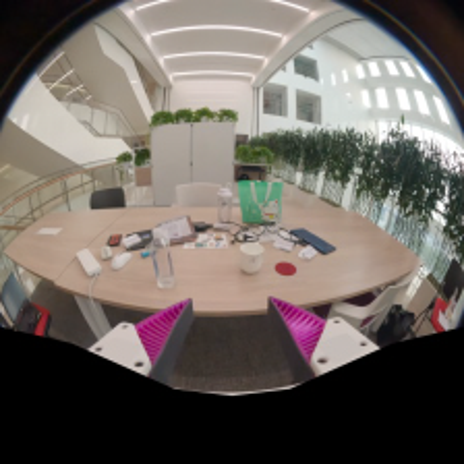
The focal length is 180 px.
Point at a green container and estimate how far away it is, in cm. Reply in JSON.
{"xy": [257, 201], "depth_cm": 105.4}
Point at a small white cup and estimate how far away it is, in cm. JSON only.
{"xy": [251, 259], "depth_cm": 63.8}
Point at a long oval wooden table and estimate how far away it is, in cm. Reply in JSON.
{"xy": [208, 276], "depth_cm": 64.0}
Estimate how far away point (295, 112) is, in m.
5.877
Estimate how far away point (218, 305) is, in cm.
51.3
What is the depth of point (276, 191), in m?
1.024
